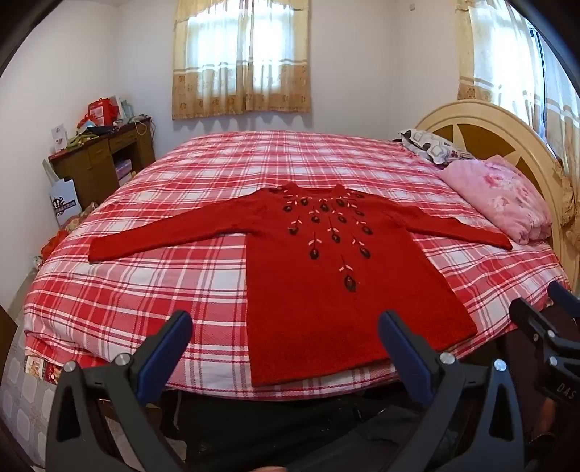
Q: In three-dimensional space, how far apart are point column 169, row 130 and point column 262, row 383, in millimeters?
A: Somewhere around 2465 mm.
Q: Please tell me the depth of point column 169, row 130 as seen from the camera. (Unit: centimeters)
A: About 187.3 cm from the camera.
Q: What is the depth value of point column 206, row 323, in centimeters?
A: The depth is 27.4 cm.
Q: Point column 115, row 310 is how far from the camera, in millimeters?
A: I'd estimate 261 mm.
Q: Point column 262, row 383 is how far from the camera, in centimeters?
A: Roughly 22.2 cm from the viewpoint.
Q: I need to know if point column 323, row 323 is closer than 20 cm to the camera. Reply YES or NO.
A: NO
